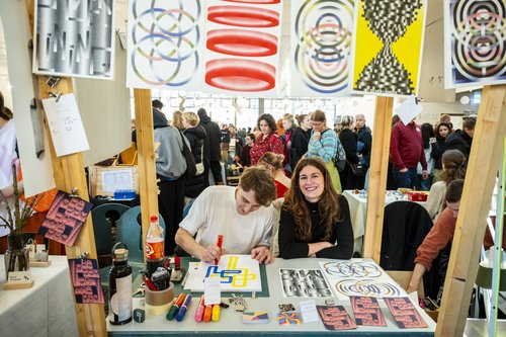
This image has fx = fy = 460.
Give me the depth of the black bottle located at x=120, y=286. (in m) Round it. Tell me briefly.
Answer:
Roughly 1.4 meters.
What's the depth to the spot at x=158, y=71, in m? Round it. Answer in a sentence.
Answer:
Its depth is about 1.4 meters.
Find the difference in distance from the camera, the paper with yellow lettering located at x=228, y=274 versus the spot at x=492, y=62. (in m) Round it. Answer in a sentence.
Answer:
The gap is 0.5 meters.
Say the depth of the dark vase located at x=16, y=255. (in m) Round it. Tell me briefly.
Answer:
Around 1.7 meters.
